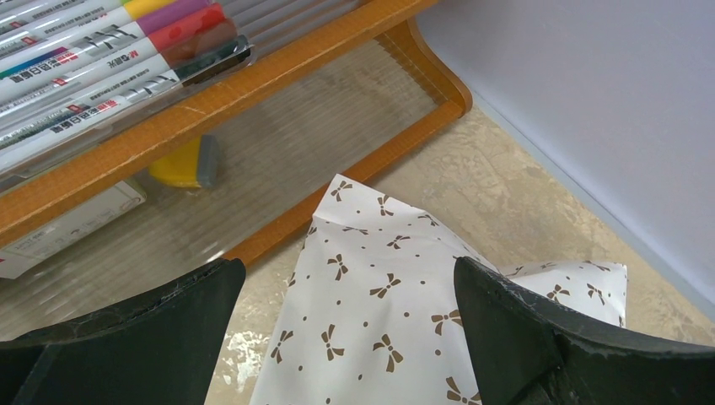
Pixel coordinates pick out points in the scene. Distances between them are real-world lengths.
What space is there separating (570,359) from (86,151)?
0.214 meters

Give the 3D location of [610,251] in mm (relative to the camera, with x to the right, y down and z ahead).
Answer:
(253, 46, 367)

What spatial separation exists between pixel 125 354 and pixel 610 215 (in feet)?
1.476

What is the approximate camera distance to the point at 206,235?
327 mm

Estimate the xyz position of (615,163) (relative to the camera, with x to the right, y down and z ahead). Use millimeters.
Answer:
(252, -43, 358)

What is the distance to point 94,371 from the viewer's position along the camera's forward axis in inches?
2.72

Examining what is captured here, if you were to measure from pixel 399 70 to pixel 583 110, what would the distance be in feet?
0.633

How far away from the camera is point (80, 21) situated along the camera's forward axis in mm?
190

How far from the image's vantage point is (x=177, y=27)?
7.66 inches

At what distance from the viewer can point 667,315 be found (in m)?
0.352

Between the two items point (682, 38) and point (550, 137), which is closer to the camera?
point (682, 38)

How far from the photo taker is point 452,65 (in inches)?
17.12

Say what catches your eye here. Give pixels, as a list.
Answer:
- bag (371, 321)

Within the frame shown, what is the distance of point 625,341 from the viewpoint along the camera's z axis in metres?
0.066

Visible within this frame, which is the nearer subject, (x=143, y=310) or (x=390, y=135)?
(x=143, y=310)

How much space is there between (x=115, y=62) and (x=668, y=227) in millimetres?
474

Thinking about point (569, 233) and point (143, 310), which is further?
point (569, 233)

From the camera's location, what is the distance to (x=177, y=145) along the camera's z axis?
189mm
